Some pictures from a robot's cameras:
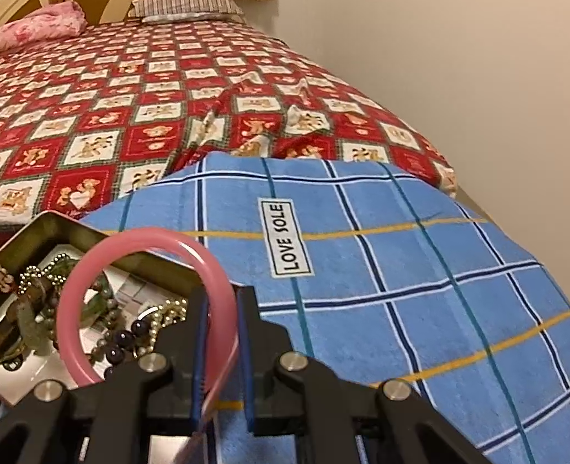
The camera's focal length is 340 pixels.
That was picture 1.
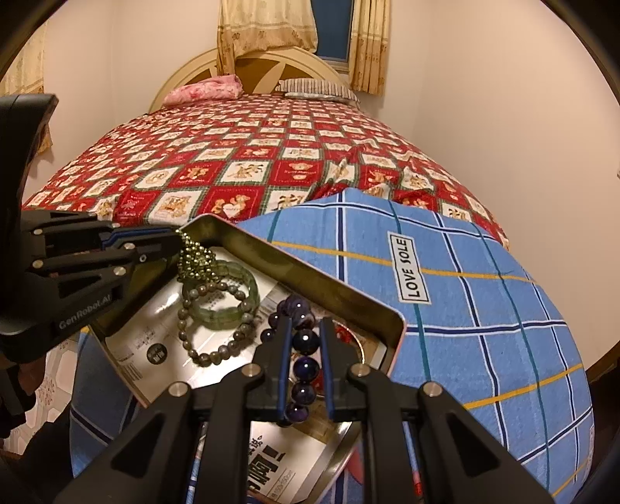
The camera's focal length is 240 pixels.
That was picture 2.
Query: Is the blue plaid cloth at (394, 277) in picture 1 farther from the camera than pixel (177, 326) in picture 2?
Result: Yes
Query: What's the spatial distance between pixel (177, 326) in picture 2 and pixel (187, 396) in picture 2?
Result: 5.4 in
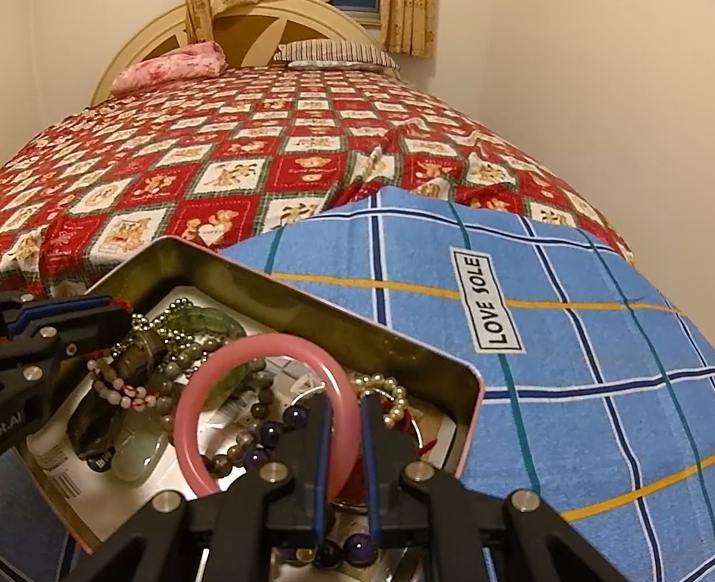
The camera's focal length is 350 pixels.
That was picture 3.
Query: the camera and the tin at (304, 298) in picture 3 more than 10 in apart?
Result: No
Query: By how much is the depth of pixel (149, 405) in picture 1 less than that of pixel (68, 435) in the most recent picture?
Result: 2.1 in
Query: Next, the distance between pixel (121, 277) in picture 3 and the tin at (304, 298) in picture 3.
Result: 4.3 in
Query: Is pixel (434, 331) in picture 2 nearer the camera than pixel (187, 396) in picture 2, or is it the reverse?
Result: Pixel (187, 396) in picture 2
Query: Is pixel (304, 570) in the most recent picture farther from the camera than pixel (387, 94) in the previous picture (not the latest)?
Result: No
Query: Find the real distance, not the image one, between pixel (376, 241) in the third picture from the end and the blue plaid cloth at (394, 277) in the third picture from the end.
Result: 1.8 in
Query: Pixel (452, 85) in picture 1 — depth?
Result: 50.5 in
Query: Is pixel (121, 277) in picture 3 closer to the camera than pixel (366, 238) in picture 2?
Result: Yes
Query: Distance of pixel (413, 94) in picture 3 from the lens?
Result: 40.6 in
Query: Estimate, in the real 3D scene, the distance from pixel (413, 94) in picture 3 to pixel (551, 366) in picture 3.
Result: 43.2 in
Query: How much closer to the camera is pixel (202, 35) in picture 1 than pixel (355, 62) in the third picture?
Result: 13.1 in
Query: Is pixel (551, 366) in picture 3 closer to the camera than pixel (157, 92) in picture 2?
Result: Yes
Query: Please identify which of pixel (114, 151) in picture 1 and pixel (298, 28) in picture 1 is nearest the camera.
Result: Pixel (114, 151) in picture 1
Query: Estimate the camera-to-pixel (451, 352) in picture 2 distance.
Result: 7.0 in
